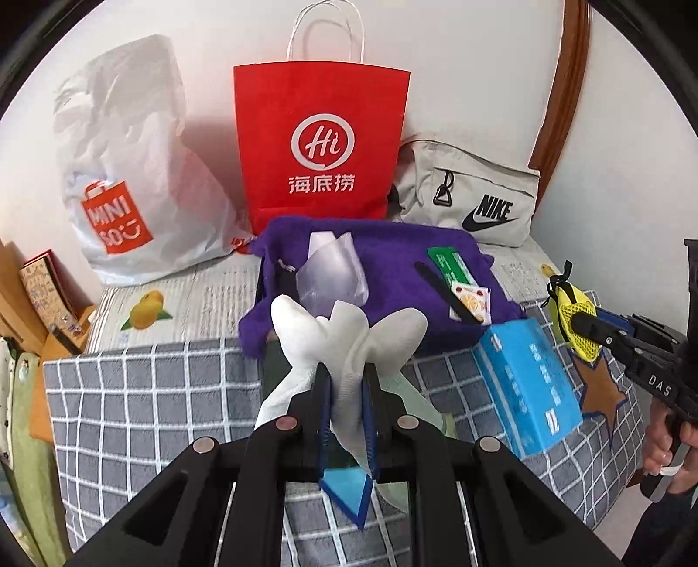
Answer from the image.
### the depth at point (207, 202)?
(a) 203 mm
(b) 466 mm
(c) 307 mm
c

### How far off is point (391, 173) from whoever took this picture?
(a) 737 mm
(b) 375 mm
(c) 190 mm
b

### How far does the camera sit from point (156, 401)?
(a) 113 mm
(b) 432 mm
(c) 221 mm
c

